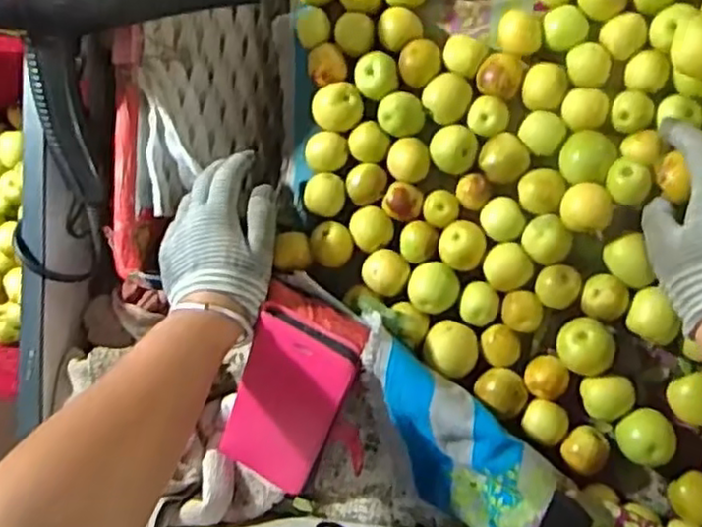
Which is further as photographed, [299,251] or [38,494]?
[299,251]

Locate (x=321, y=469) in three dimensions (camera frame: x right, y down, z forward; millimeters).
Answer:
(-26, 181, 599)

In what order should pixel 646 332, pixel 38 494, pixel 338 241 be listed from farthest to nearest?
pixel 338 241
pixel 646 332
pixel 38 494

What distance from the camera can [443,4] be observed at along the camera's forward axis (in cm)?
55.5

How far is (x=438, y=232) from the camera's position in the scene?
1.772 ft

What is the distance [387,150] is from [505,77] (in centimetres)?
10.7

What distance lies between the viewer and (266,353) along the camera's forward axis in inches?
20.29

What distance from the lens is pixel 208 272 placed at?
49.9cm

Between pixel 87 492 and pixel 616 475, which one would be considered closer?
pixel 87 492

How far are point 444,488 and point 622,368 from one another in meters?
0.172

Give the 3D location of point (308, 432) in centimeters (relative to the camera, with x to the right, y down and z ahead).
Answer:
(-3.4, 13.4, 54.0)

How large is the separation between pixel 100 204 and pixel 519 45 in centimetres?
36.3

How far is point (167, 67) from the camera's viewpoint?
593 mm

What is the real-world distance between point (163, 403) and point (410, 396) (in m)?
0.177

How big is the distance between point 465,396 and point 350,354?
9.0cm

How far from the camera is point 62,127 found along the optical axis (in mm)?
543

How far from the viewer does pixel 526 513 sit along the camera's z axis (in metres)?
0.486

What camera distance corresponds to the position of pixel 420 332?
534 mm

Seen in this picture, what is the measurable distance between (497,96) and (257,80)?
0.783ft

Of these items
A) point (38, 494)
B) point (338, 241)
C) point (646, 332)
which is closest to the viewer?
point (38, 494)

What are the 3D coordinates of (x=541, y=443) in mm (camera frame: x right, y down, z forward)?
(143, 136, 512)

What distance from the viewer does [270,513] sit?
0.587 meters

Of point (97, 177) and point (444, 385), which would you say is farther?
point (97, 177)
